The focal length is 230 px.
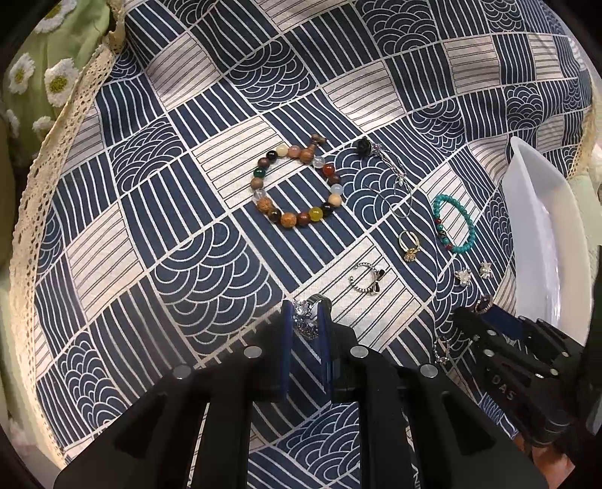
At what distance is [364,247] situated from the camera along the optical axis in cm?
16.9

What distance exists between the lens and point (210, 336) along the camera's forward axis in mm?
136

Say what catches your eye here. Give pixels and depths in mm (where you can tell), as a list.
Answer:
- sparkly silver ring (309, 314)
- navy-and-cream patterned cloth (195, 240): 152 mm
- multicoloured bead bracelet (297, 181)
- white plastic tray (541, 240)

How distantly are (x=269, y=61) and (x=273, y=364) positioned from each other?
253mm

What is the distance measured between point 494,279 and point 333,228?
0.192 m

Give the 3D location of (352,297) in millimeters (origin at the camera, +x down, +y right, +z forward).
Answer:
(33, 37, 157)

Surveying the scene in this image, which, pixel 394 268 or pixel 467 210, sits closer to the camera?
pixel 394 268

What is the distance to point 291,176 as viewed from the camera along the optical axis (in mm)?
177

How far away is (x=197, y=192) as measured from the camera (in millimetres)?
162

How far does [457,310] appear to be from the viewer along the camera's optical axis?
160 mm

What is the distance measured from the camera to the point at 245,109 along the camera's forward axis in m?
0.192

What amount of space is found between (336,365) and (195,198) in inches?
5.88

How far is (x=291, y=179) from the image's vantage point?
17.7 cm

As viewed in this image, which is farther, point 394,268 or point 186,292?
point 394,268

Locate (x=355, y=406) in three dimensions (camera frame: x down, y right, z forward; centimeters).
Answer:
(11.1, 4.0, 13.5)

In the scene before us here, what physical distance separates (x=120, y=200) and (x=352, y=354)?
202 mm

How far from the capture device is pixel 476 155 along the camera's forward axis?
231 mm

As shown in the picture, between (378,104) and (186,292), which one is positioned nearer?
(186,292)
